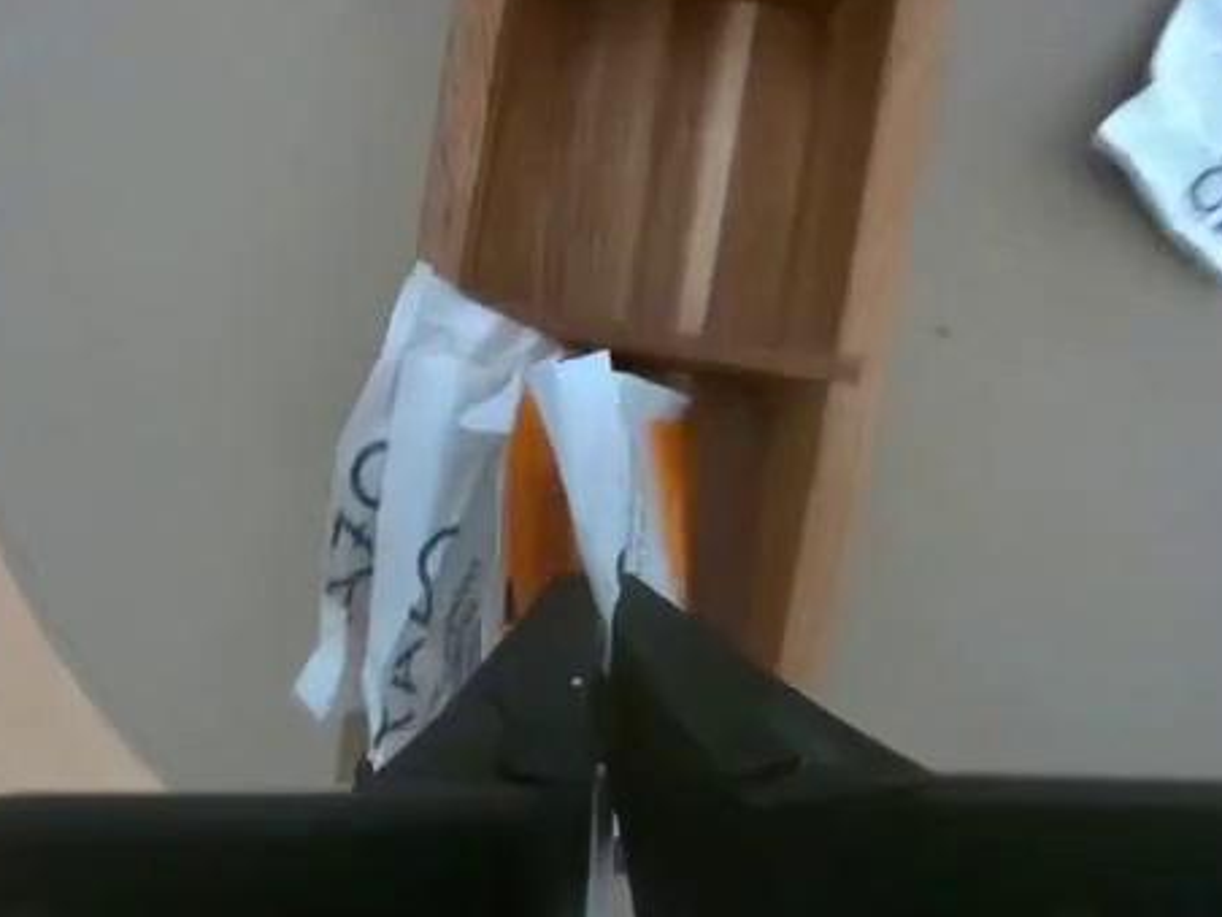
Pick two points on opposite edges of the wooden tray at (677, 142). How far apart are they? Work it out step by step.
Actual size ≈ 7.8 cm
Edge pixels: (419, 244), (887, 327)
Size in pixels = sqrt((887 - 419)^2 + (327 - 244)^2) = 475 px
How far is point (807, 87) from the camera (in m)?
0.181
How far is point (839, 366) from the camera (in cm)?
14.3
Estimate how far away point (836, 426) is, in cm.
14.5
